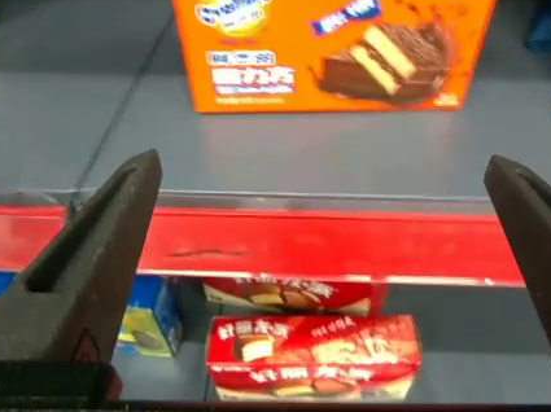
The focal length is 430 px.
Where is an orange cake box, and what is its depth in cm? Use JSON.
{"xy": [336, 25], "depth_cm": 23.7}
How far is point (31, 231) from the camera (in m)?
0.232
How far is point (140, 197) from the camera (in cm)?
10.6
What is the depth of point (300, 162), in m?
0.241
